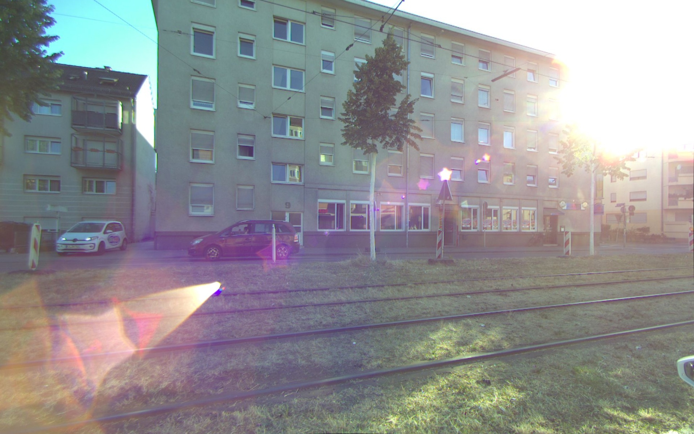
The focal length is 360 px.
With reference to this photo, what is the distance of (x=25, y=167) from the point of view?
27.6 metres

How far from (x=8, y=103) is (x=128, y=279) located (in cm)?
442

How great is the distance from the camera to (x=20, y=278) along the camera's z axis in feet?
24.6

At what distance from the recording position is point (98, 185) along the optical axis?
29773mm

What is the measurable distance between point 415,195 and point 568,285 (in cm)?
1615

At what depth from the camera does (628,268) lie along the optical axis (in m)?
11.7

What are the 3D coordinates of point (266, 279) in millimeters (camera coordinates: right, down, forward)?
(-1990, 1360, 8474)

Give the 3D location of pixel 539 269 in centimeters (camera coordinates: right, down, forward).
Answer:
(592, 151, 1109)

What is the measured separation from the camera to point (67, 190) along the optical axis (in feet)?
93.7

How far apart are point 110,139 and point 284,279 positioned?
2925 centimetres

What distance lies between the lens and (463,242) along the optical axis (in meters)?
25.9

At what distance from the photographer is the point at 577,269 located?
1118 cm

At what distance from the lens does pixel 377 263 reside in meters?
10.6

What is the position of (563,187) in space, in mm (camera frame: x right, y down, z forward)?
(18208, -2597, 30264)

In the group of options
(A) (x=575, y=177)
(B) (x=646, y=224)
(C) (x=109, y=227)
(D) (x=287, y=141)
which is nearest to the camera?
(C) (x=109, y=227)

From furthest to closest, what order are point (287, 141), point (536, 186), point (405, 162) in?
1. point (536, 186)
2. point (405, 162)
3. point (287, 141)

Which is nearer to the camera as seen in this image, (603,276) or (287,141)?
(603,276)

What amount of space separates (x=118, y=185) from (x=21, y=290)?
27074mm

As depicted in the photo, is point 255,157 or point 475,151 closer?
point 255,157

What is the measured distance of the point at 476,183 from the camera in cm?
2635

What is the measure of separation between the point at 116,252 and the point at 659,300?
18.2 m

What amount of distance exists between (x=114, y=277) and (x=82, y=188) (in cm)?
2729

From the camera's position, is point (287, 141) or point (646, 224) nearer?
point (287, 141)
